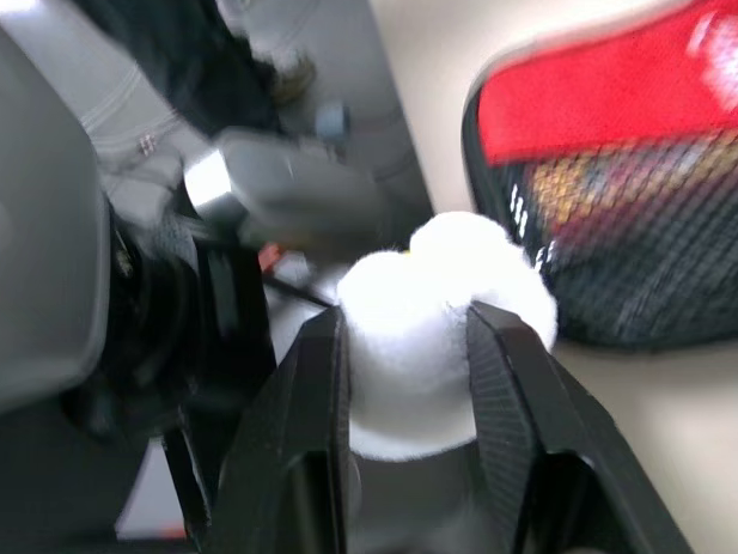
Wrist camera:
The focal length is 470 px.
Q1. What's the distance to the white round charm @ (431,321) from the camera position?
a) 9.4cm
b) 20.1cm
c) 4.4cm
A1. a) 9.4cm

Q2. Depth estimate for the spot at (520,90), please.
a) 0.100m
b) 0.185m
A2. b) 0.185m

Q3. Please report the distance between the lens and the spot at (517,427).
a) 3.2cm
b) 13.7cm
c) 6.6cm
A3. c) 6.6cm

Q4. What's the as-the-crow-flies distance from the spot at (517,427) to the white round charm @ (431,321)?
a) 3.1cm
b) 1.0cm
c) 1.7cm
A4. a) 3.1cm

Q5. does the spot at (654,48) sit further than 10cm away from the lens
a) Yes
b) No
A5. a) Yes

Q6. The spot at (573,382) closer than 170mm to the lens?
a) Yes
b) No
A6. a) Yes

